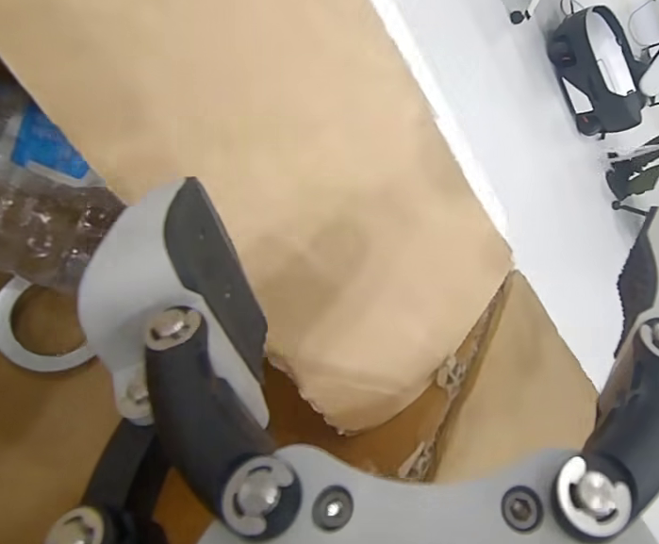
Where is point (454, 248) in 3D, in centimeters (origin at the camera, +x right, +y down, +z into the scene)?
(5.7, -1.0, 20.2)

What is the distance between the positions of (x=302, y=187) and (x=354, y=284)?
0.143ft

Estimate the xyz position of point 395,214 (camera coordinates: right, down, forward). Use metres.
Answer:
(0.027, -0.023, 0.186)

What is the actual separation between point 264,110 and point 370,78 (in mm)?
47

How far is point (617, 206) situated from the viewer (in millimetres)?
2534

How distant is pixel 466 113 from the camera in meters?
1.621

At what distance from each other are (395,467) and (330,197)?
0.106 meters

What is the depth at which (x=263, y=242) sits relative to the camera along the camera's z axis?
165 mm

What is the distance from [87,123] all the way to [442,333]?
153mm

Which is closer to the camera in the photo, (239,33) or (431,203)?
(239,33)

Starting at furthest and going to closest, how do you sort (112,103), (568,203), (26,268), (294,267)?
(568,203)
(26,268)
(294,267)
(112,103)

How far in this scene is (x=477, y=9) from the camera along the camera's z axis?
68.77 inches

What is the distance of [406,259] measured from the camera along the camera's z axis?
0.191m

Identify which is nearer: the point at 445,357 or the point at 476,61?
the point at 445,357

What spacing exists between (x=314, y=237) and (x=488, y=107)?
181.7cm

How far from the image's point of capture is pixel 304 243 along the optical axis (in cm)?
17.1

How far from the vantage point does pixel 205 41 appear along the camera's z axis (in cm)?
14.3

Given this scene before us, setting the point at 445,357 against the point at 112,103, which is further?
the point at 445,357

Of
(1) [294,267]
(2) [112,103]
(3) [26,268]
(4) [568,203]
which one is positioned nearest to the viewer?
(2) [112,103]

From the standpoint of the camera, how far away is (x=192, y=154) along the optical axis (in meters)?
0.150

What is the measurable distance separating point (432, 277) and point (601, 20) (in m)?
2.625

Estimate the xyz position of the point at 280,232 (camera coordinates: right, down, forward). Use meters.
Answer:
(-0.017, -0.014, 0.166)

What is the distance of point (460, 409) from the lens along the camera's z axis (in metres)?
0.187
